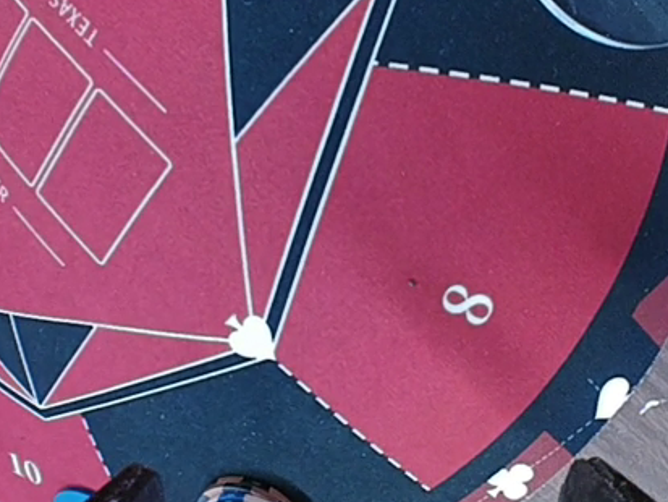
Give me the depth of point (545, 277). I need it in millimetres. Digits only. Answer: 138
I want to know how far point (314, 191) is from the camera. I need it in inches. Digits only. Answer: 5.7
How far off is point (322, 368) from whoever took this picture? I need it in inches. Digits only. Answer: 6.3
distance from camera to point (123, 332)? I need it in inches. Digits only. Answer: 6.9
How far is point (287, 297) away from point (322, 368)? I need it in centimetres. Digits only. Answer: 2.4
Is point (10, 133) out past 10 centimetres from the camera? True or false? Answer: true
